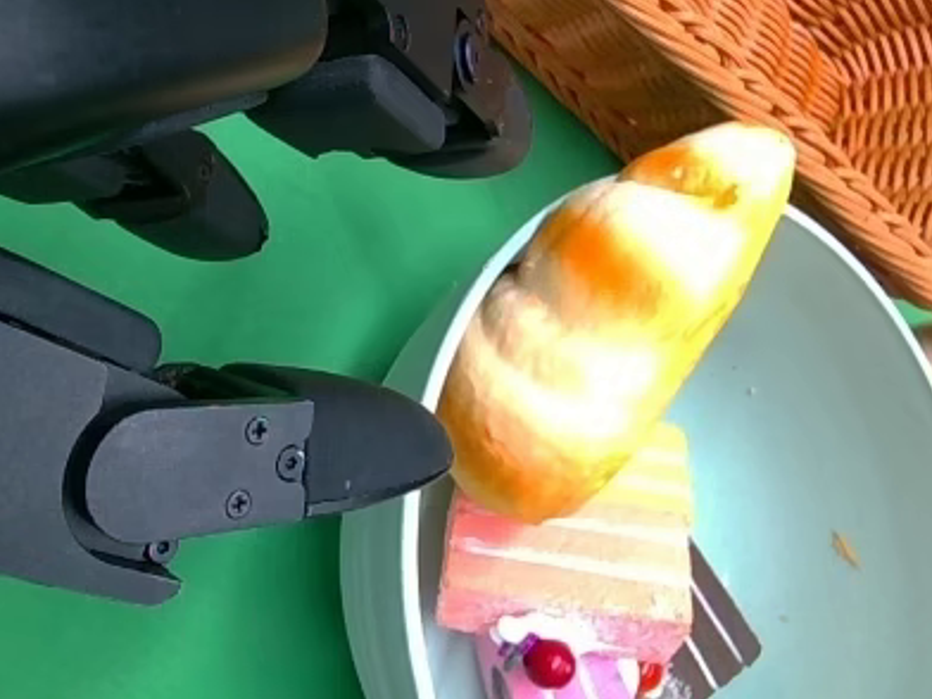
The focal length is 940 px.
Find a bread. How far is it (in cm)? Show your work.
Position in the image: (578, 348)
Endpoints: (526, 248), (696, 362)
Size in pixels = √((696 − 526)² + (362 − 248)²) = 205 px
Real size ≈ 4.4 cm
Distance = focal length × real size ÷ size in pixels = 940 × 4.4 ÷ 205 = 20.2 cm
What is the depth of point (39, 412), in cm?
10.7
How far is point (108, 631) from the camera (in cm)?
25.2
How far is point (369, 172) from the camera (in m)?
0.32
